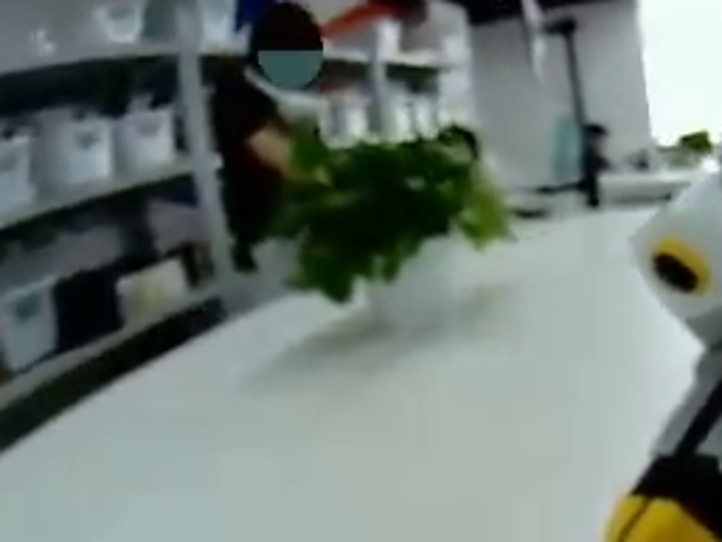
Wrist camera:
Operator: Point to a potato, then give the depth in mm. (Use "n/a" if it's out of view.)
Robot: n/a
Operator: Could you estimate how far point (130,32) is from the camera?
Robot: 2306 millimeters.
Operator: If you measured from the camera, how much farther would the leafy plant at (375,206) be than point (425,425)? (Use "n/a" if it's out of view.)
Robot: It's 274 millimeters deeper.
